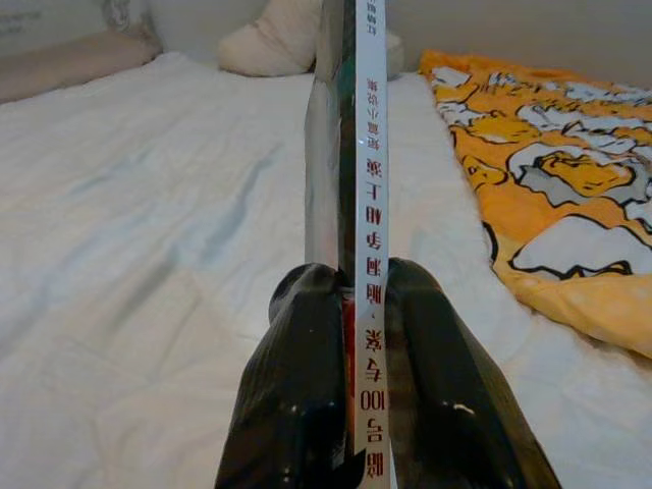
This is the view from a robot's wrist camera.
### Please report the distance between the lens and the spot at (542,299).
310 millimeters

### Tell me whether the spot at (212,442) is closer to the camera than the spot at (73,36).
yes

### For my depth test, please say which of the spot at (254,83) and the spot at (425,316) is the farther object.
the spot at (254,83)

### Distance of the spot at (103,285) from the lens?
326 millimeters

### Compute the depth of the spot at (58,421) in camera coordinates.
232 millimeters

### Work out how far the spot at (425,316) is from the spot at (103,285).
320 millimeters

